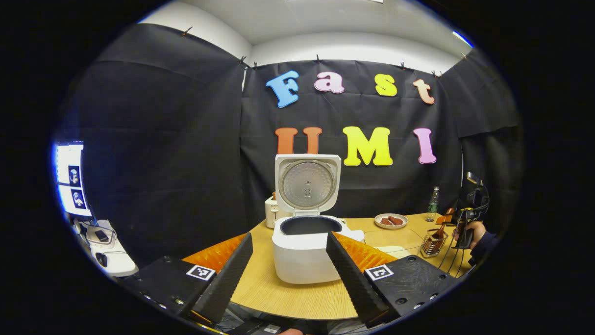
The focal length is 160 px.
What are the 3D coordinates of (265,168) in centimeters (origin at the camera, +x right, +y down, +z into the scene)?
(-21.8, 0.8, 106.2)

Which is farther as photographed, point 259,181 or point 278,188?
point 259,181

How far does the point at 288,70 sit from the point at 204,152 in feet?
3.22

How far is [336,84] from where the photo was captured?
1015 millimetres

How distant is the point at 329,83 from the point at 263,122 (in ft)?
2.02

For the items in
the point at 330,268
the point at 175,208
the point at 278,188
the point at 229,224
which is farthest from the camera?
the point at 229,224

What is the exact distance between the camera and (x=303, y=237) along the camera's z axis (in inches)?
13.24

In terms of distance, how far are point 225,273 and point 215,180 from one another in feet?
3.04

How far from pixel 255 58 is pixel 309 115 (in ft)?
3.57

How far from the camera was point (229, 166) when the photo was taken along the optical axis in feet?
3.19

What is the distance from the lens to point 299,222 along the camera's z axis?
52.8cm

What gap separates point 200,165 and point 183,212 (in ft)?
1.07

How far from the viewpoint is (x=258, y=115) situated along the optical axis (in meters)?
1.09

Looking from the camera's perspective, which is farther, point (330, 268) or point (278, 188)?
point (278, 188)

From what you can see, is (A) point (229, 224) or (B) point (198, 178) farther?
(A) point (229, 224)

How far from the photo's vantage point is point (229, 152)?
0.97 metres

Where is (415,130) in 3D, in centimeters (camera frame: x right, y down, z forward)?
(88.5, -31.4, 89.3)

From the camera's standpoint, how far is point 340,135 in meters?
1.03

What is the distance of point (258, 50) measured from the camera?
4.304ft

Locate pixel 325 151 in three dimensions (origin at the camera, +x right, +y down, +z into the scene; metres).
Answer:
(0.191, -0.120, 1.037)

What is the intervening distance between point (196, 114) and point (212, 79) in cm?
32.5

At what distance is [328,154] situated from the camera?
1.03 m

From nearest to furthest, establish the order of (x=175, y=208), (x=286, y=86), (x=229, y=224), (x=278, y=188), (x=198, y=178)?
1. (x=278, y=188)
2. (x=175, y=208)
3. (x=198, y=178)
4. (x=229, y=224)
5. (x=286, y=86)
